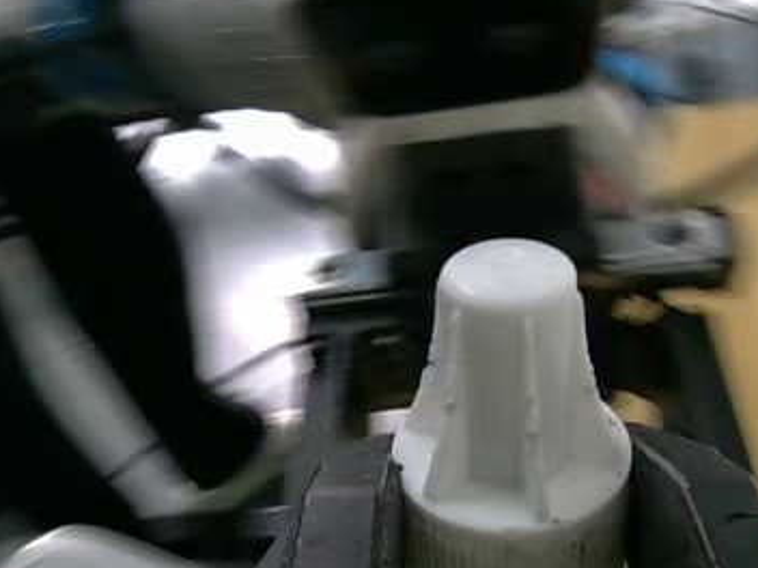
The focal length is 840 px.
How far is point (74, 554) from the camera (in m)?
0.335
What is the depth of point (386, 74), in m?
0.128
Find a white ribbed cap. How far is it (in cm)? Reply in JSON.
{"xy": [513, 455], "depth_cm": 8.5}
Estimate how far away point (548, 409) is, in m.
0.085
